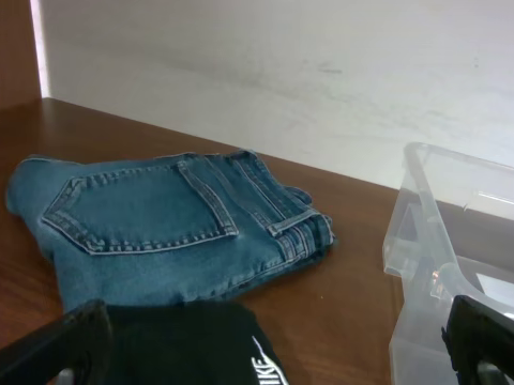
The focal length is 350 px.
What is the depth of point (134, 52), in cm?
60.7
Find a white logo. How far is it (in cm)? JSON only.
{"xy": [266, 367], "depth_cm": 23.9}
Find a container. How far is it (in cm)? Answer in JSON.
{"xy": [507, 235], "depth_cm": 44.5}
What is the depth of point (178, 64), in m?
0.60
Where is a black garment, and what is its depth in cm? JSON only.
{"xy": [197, 342], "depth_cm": 24.6}
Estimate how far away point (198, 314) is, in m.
0.27
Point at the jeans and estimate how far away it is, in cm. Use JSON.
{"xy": [168, 230], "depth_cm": 31.2}
